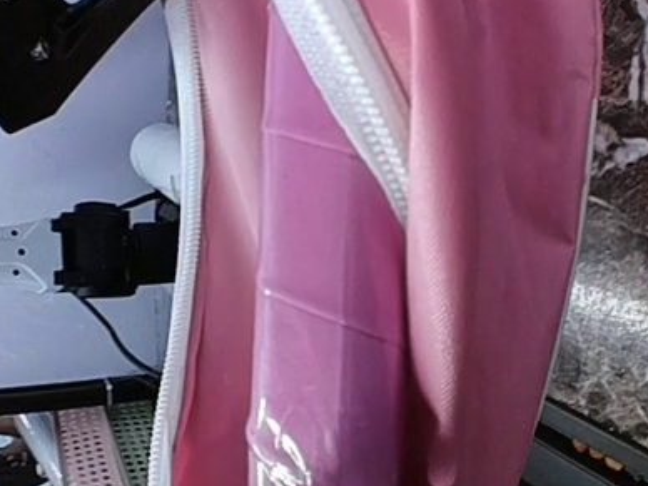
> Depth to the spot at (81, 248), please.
48.2 centimetres
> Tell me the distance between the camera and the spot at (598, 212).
17.8 centimetres
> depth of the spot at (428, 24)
8.2 centimetres
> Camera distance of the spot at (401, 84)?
8.4 centimetres
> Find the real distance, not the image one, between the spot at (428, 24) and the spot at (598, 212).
12.5 centimetres
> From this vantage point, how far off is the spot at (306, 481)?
7.8 centimetres
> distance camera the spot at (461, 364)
8.6 centimetres
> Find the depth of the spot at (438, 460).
8.6 centimetres
